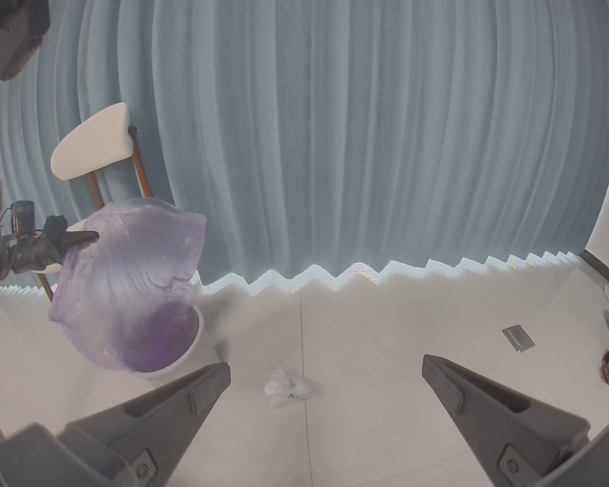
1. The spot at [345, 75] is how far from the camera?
52.3 centimetres
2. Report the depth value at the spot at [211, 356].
48.7 centimetres
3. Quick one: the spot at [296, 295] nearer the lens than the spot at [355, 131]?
Nope
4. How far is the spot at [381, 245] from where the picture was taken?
82.8 centimetres
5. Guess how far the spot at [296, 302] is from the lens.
80.5 centimetres
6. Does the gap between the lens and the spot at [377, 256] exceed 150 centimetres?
Nope
